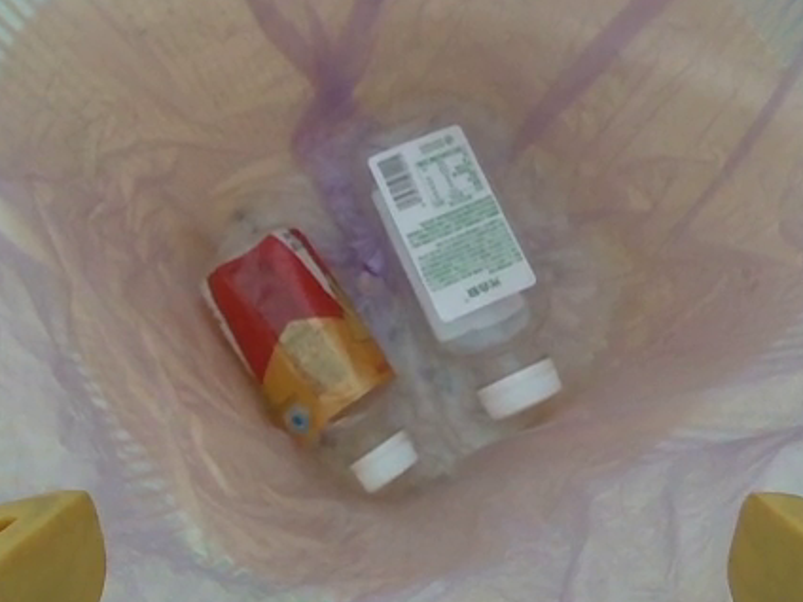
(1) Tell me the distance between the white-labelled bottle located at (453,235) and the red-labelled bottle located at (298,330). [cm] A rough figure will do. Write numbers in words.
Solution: Nine centimetres
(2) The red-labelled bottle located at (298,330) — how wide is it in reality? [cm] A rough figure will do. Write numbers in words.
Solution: Six centimetres
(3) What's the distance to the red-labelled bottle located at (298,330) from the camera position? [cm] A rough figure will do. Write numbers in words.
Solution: Thirty-five centimetres
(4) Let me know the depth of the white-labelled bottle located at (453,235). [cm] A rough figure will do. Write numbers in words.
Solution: Thirty-eight centimetres
